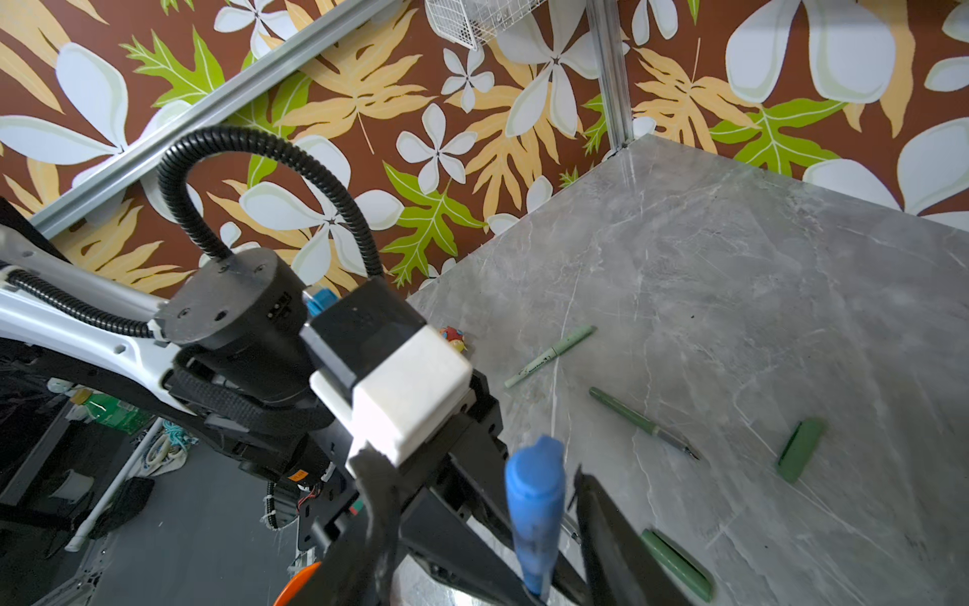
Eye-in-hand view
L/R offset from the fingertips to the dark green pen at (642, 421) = Right: 17.1 cm
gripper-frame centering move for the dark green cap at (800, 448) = Right: 27.6 cm, then down: 15.1 cm
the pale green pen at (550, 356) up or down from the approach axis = Down
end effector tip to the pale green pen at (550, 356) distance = 38.2 cm
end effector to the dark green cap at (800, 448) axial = 14.5 cm
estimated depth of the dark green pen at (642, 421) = 36.1 cm
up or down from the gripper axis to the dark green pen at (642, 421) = Down
